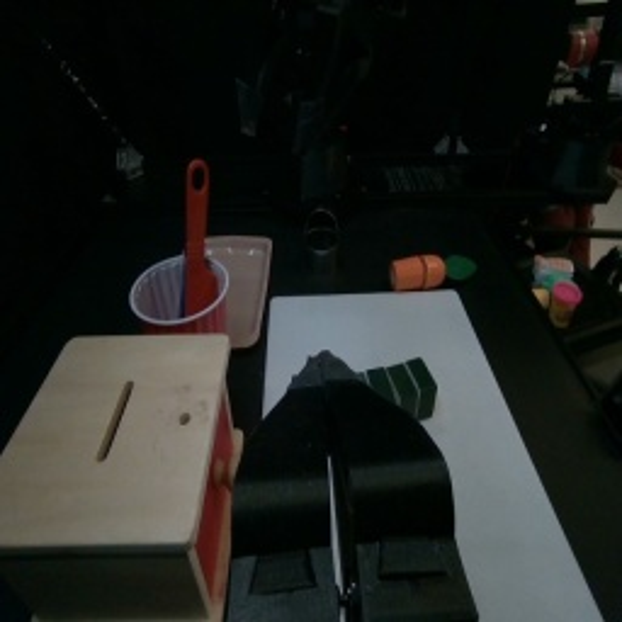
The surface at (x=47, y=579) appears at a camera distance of 25.8 cm.
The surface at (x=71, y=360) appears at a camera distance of 32.3 cm.
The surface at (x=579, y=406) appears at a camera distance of 41.2 cm.
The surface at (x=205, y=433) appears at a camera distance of 27.2 cm.
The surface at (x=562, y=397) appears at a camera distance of 42.1 cm.
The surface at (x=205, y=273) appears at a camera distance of 40.2 cm.
